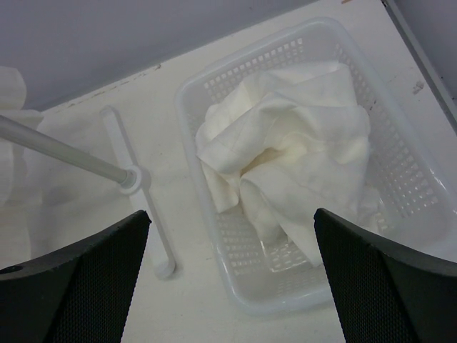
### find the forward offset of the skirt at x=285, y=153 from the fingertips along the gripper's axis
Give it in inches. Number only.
6.9

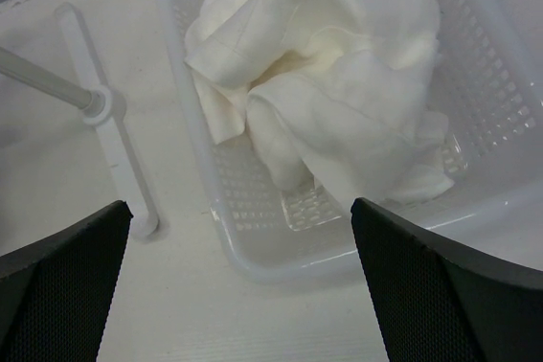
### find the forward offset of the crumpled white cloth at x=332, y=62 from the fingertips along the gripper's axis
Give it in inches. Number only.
6.6

